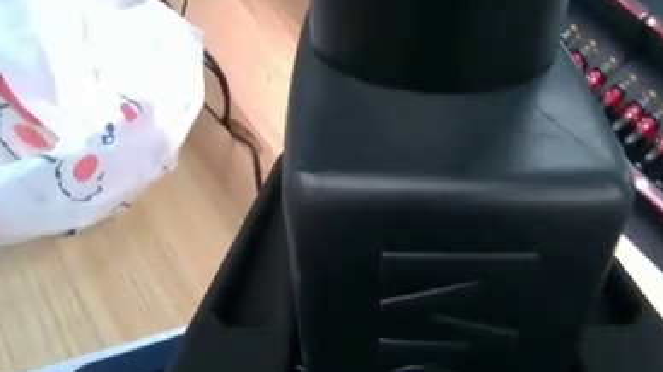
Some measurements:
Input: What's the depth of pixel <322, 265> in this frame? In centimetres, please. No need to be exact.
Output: 6 centimetres.
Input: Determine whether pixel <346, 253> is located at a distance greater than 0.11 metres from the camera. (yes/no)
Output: No.
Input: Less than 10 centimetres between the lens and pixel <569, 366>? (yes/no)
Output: Yes.
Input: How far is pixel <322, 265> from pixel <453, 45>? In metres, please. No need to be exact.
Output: 0.03 metres.
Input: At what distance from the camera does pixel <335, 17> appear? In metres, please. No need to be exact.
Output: 0.07 metres.
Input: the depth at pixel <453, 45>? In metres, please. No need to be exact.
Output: 0.06 metres.
